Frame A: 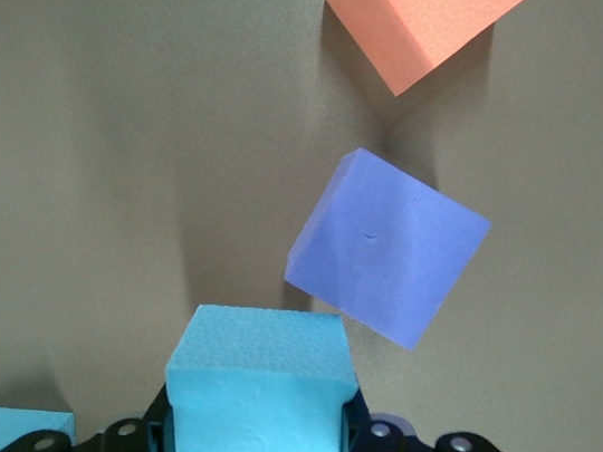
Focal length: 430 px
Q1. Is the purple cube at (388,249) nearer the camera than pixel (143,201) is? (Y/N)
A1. Y.

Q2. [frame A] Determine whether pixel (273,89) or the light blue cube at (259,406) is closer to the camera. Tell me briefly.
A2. The light blue cube at (259,406), by the look of it.

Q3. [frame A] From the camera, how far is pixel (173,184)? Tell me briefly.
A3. It's 22.6 cm away.

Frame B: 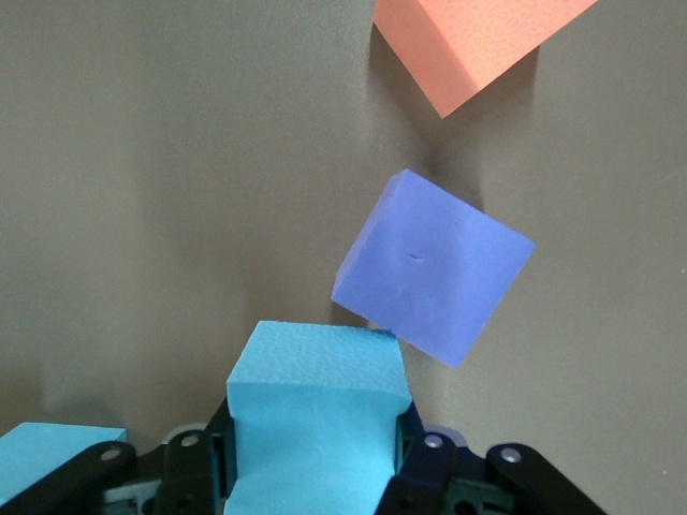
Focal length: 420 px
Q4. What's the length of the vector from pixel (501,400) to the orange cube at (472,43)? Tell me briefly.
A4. It comes to 18.7 cm.

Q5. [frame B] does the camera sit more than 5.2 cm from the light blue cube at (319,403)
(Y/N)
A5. Y.

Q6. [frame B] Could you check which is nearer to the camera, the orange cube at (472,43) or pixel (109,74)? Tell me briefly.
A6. The orange cube at (472,43) is closer.

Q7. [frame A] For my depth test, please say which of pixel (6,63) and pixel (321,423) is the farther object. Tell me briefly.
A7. Pixel (6,63) is farther.

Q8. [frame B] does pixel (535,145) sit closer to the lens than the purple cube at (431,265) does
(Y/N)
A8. N.

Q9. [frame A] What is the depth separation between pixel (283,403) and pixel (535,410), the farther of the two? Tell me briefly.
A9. Estimated 11.4 cm.

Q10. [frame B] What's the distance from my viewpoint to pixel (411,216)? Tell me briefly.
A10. It's 16.3 cm away.

